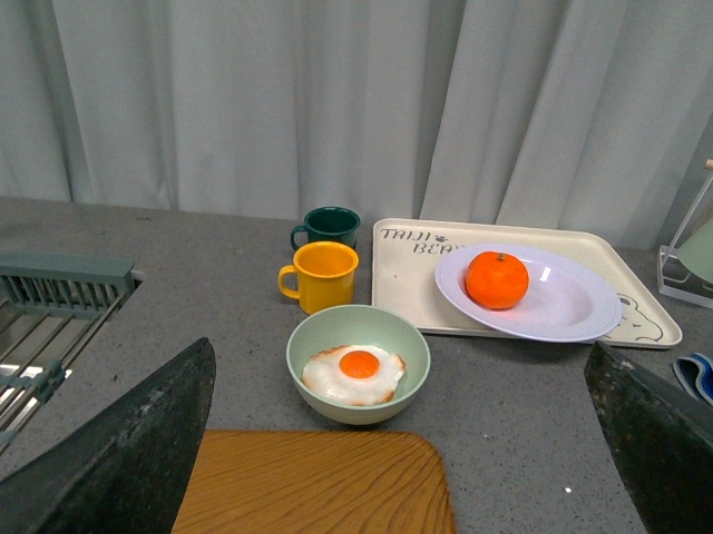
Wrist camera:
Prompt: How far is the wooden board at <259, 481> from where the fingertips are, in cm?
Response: 29.5

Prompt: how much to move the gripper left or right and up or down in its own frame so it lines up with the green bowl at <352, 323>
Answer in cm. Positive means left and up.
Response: 1.3, -21.3

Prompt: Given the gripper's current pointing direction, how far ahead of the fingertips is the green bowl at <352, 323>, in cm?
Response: 30.1

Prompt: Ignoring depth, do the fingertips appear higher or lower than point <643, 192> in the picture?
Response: lower

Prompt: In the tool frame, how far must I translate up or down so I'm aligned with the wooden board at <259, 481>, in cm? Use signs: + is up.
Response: -24.6

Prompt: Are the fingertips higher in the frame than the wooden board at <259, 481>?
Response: yes

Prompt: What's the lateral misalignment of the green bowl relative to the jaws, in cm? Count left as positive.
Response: 1.3

